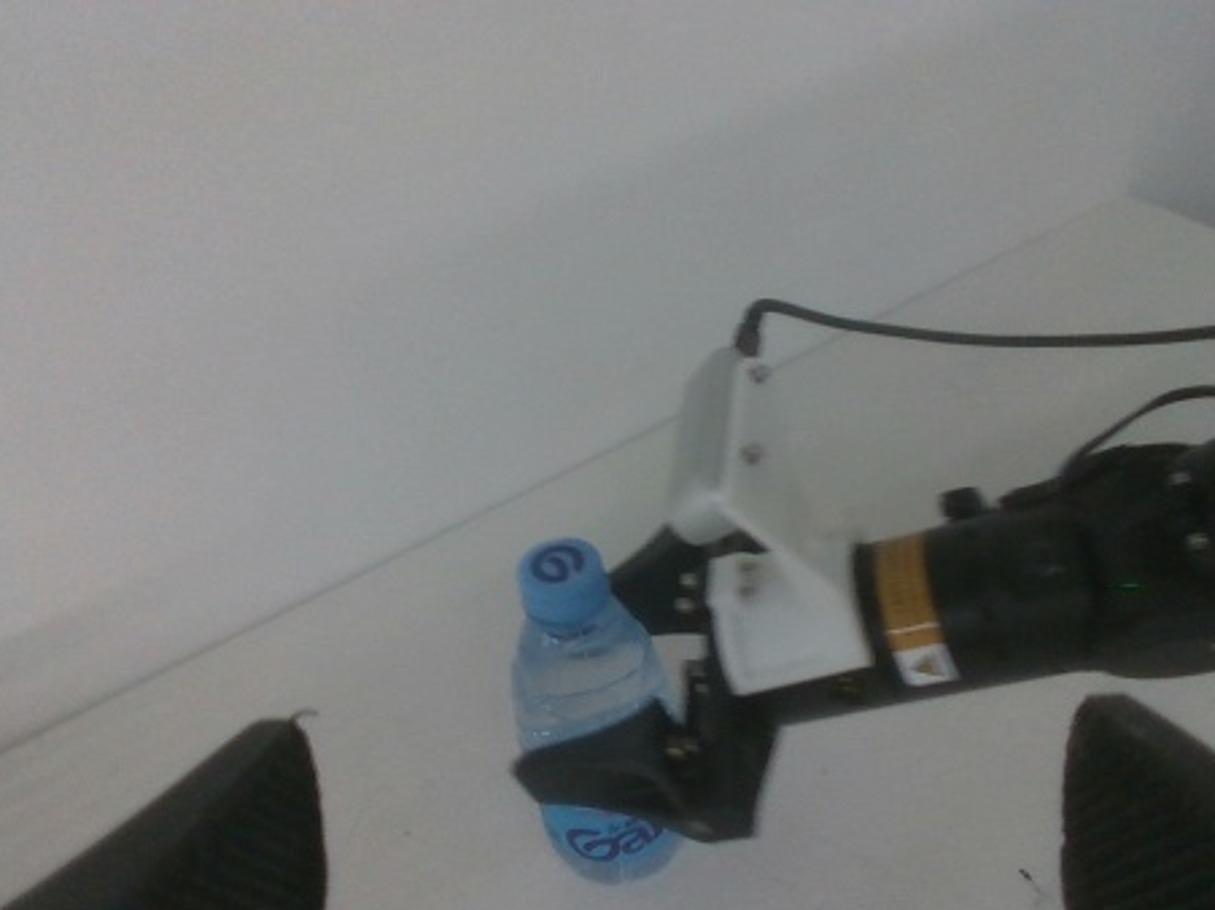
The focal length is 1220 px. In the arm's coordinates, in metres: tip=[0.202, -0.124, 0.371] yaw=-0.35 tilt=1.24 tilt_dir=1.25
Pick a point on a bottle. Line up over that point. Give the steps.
Bottle: pixel (588, 671)
Spot straight below the gripper: below the picture
Offset right in the picture ≈ -0.045 m
Offset up in the picture ≈ 0.210 m
Picture right, in the arm's axes = (cos(yaw), sin(yaw)) = (cos(-0.35), sin(-0.35)) = (0.939, -0.343)
Picture up, in the arm's axes = (-sin(yaw), cos(yaw)) = (0.343, 0.939)
Move = offset right × picture right + offset up × picture up = -0.045 × (0.939, -0.343) + 0.210 × (0.343, 0.939) = (0.030, 0.213) m
New position = tip + move = (0.202, -0.124) + (0.030, 0.213) = (0.232, 0.089) m
Distance to move = √(0.030² + 0.213²) = 0.215 m
Lined up before moving (within 0.02 m)? 0.215 ≥ 0.02, so no
